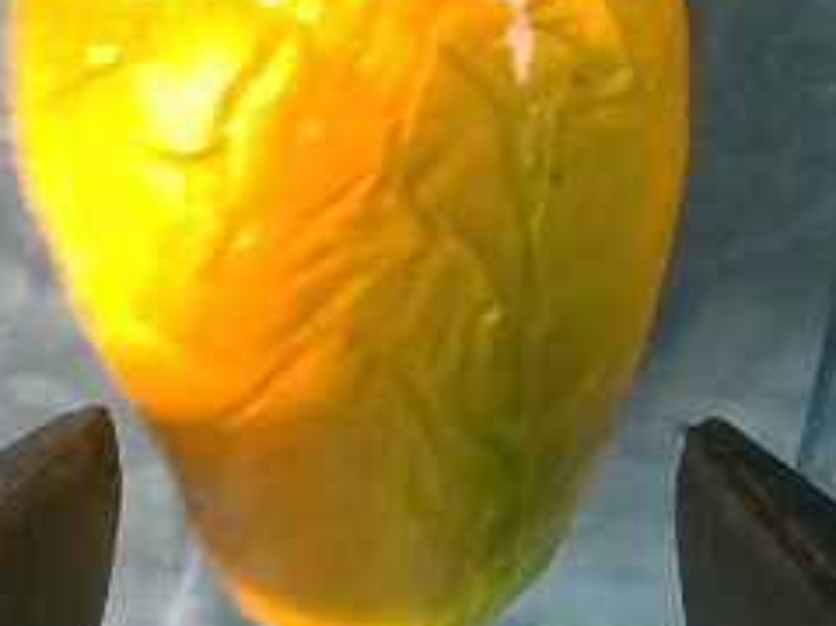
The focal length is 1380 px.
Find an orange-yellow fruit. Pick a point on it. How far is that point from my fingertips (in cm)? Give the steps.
Where the fingertips would meet: at (386, 450), depth: about 14.9 cm
Orange-yellow fruit: at (351, 43), depth: about 11.0 cm
Forward = object depth - fingertip depth = 11.0 - 14.9 = -3.9 cm
Right of the fingertips: about -0.1 cm
Down from the fingertips: about -3.7 cm
Distance = sqrt(forward^2 + right^2 + down^2) = sqrt((-3.9)^2 + (-0.1)^2 + (-3.7)^2) = 5.4 cm
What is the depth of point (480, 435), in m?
0.123
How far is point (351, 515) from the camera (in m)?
0.124
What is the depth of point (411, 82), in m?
0.112
